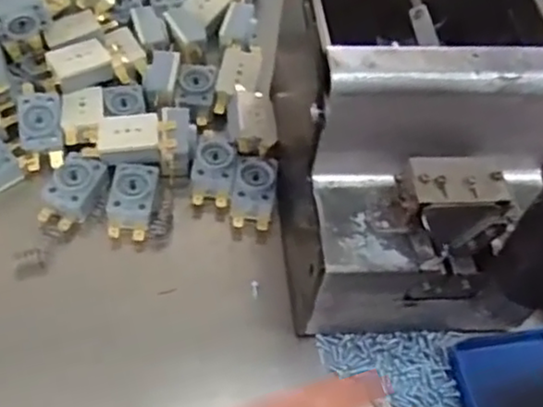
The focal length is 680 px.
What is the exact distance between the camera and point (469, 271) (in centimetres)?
33.7

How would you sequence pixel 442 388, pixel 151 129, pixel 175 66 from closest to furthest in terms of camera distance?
pixel 442 388
pixel 151 129
pixel 175 66

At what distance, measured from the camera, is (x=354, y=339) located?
1.258ft

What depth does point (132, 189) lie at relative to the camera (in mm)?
405

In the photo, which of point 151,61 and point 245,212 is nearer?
point 245,212

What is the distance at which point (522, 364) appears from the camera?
38.2 cm

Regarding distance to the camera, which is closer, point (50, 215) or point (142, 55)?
point (50, 215)

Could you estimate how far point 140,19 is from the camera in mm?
480

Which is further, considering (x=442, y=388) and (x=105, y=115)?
(x=105, y=115)

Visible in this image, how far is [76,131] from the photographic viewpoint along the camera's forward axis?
1.397 ft

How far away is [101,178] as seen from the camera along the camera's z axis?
1.352 feet

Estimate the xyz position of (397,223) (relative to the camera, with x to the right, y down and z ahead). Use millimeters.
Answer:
(60, 9, 335)

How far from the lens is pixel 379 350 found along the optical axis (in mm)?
383

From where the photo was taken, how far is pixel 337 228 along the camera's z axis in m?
0.330

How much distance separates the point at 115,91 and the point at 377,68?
0.212 meters

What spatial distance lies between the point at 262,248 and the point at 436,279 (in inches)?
4.74

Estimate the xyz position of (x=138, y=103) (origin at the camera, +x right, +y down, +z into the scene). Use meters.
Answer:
(-0.089, -0.067, 0.445)

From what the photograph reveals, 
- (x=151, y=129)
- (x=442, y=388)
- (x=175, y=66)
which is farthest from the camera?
(x=175, y=66)

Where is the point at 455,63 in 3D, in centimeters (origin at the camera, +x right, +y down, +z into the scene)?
(8.2, -6.3, 31.0)

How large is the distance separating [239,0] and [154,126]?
0.480ft

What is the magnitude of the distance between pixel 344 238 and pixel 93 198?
0.168 meters

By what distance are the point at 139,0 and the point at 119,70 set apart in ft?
0.242

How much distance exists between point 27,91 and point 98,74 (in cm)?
4.8
